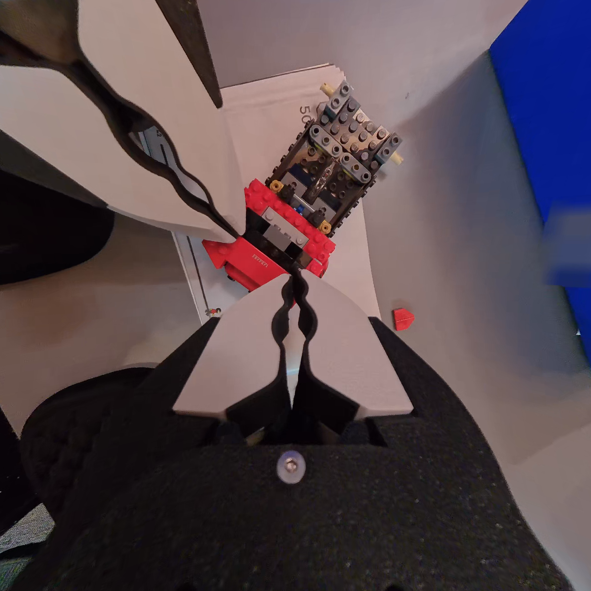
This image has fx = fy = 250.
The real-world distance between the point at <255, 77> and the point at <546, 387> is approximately 31.7 cm.
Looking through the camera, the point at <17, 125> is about 7.6 cm away.
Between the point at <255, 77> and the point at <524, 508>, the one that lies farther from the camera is the point at <524, 508>.
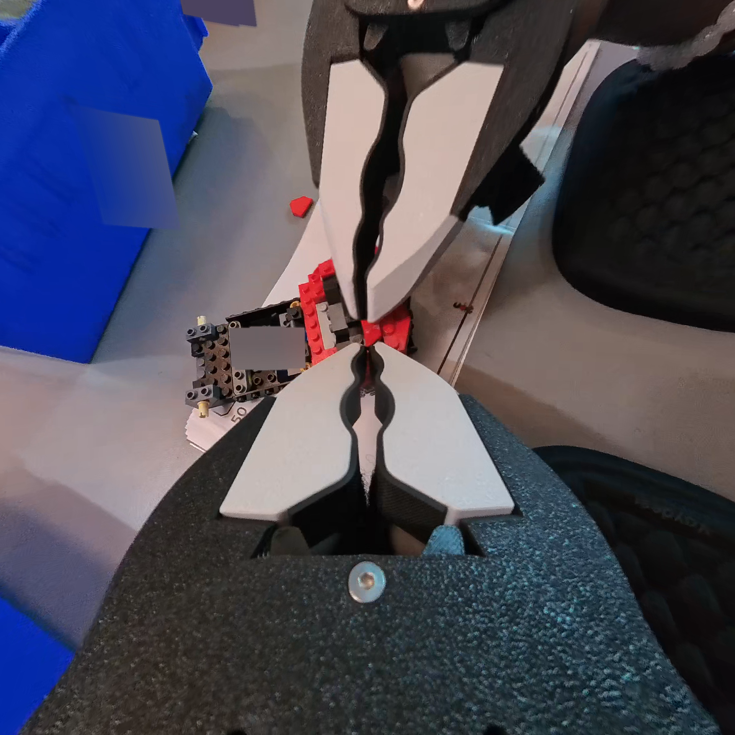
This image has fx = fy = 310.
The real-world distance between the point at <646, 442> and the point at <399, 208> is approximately 15.2 cm.
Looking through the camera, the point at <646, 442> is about 14.2 cm away.
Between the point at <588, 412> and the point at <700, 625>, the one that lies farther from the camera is the point at <588, 412>.
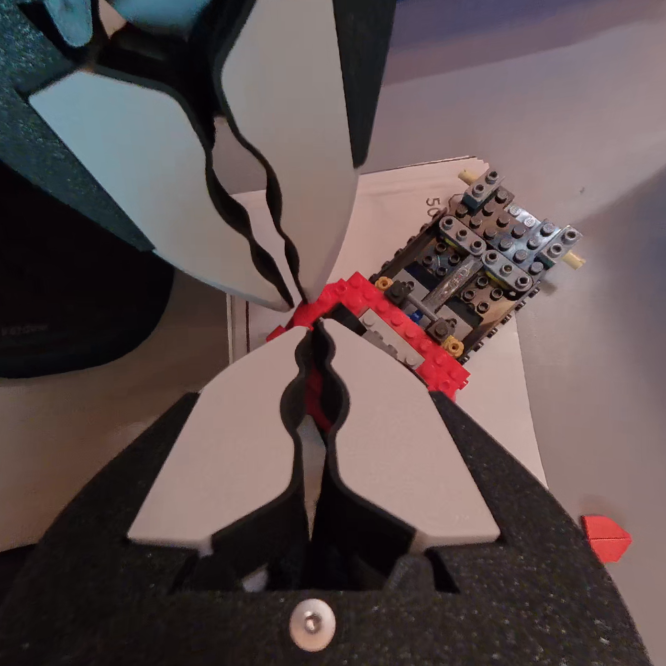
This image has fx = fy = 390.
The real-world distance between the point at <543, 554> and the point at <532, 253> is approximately 13.8 cm.
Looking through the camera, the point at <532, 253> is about 16.9 cm away.
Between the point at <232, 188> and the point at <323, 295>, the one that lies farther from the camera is the point at <232, 188>.
